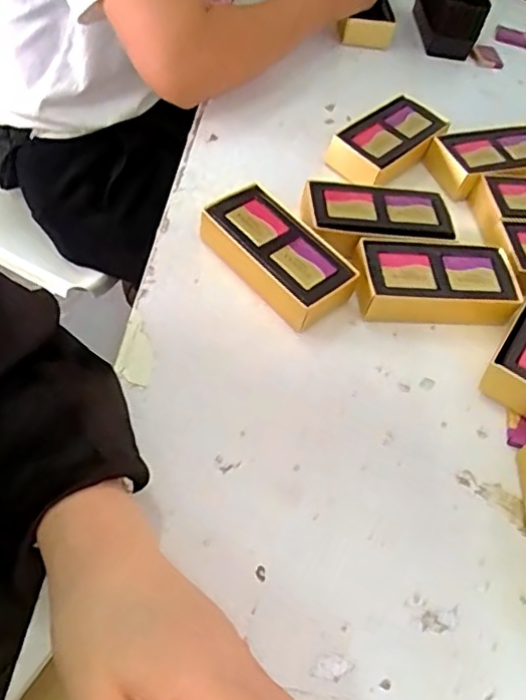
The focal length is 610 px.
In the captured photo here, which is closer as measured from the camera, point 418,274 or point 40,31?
point 418,274

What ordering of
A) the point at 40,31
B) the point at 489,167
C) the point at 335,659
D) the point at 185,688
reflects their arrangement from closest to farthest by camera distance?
1. the point at 185,688
2. the point at 335,659
3. the point at 489,167
4. the point at 40,31

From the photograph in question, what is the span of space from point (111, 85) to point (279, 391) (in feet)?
1.542

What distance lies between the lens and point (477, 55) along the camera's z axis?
736 millimetres

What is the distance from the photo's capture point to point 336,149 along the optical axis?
1.753ft

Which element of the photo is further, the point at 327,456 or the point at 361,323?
the point at 361,323

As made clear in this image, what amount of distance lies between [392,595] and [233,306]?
0.704ft

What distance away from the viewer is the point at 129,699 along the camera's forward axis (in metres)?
0.222

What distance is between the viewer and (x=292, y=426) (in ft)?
1.289

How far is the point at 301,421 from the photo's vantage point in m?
0.397

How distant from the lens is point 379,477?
38.4cm

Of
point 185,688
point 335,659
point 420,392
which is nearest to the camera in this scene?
point 185,688

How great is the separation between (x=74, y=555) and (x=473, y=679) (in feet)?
0.707

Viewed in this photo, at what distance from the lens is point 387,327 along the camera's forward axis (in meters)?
0.455

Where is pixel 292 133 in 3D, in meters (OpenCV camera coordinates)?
(0.029, -0.210, 0.584)

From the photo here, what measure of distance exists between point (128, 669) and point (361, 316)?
0.296m

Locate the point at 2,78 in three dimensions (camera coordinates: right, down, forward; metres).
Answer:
(-0.316, -0.329, 0.720)

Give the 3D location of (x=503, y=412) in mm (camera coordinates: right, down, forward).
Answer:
(163, 42, 423)

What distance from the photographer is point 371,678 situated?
1.051 ft

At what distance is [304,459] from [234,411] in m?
0.053

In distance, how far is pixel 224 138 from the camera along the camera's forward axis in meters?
0.552

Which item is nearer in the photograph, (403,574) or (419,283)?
(403,574)

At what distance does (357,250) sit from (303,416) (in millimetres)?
134
